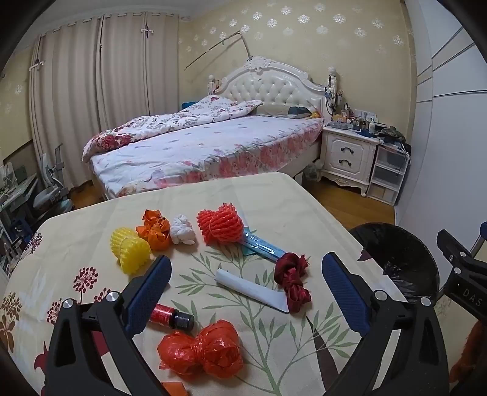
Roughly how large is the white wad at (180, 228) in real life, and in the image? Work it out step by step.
True size ≈ 4.4 cm
Edge pixels: (177, 215), (185, 244)
Size in pixels = √((185 - 177)² + (244 - 215)²) = 30 px
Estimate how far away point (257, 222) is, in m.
0.309
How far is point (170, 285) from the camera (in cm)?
20.7
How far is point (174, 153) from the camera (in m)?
0.697
